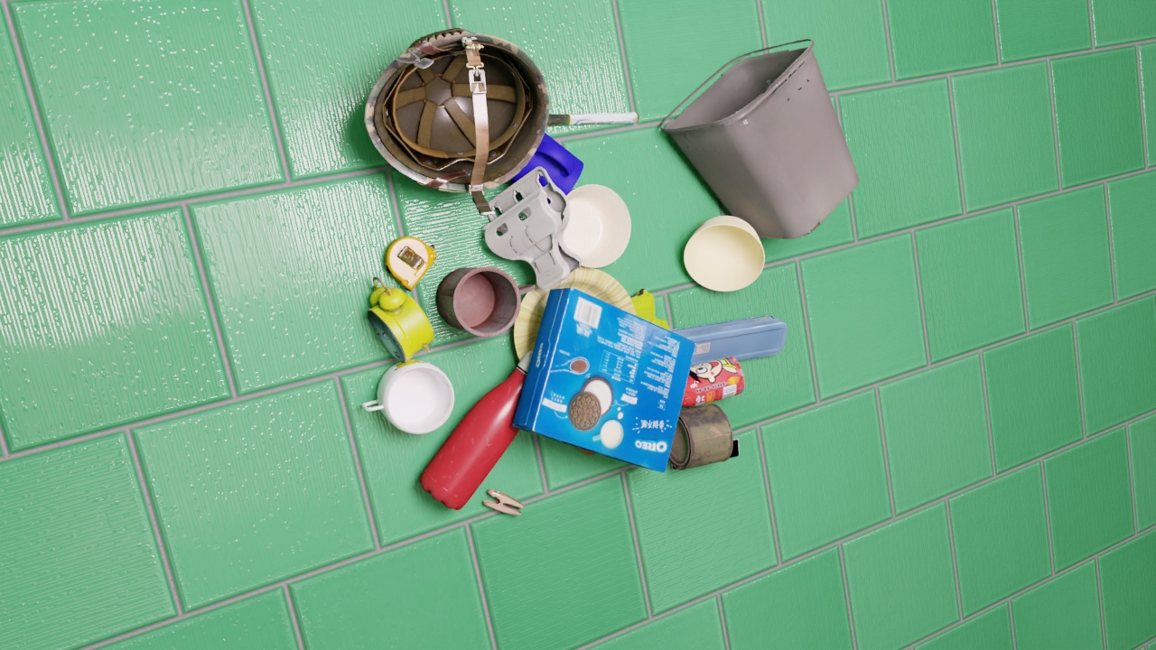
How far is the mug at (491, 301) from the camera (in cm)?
110.4
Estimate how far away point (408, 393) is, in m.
1.06
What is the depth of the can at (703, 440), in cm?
125.4
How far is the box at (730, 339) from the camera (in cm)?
130.4
